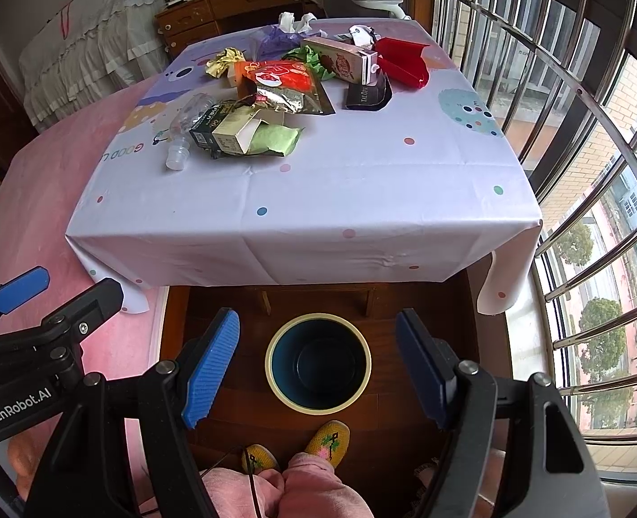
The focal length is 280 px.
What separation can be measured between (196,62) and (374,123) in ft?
1.65

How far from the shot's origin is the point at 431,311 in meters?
0.87

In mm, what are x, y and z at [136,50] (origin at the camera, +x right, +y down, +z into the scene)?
(-1089, -1199, 985)

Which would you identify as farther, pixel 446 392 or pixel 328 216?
pixel 328 216

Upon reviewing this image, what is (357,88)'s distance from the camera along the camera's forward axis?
1.094 feet

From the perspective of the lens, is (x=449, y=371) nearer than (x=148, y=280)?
Yes

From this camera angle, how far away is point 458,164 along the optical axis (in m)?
0.27

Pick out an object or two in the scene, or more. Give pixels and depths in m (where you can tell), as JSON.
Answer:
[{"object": "pale lilac cloth", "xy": [324, 205], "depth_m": 0.265}, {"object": "crushed clear bottle", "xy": [185, 118]}, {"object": "gold foil ball", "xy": [221, 61], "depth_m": 0.385}, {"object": "red wrapper", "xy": [402, 61], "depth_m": 0.325}, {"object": "dark green carton", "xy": [227, 128], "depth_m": 0.266}, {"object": "orange snack bag", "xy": [282, 80], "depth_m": 0.279}]

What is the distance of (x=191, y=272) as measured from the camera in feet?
1.20

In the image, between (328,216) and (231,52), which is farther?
(231,52)

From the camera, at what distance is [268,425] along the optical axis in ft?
2.53

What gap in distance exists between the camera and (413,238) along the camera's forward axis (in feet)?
0.86

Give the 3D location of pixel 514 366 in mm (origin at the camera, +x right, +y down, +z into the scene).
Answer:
(438, 252, 466)

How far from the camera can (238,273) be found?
35.7 cm

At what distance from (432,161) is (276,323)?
771 mm

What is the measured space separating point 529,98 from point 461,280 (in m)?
1.36

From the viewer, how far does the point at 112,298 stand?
0.11 metres

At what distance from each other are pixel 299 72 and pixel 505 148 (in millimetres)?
296
